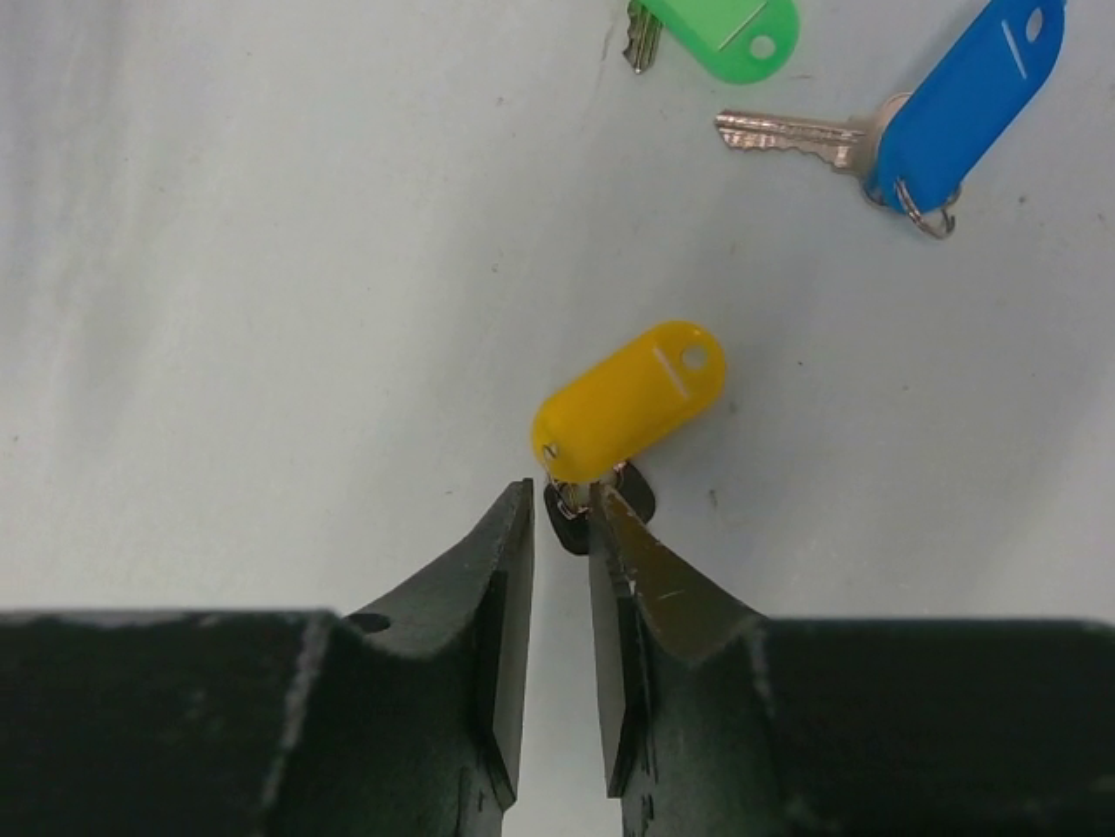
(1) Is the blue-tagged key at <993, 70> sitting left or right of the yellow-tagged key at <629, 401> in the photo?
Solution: right
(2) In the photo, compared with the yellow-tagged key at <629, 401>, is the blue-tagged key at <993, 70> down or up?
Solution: up
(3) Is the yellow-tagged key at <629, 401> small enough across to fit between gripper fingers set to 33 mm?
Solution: yes
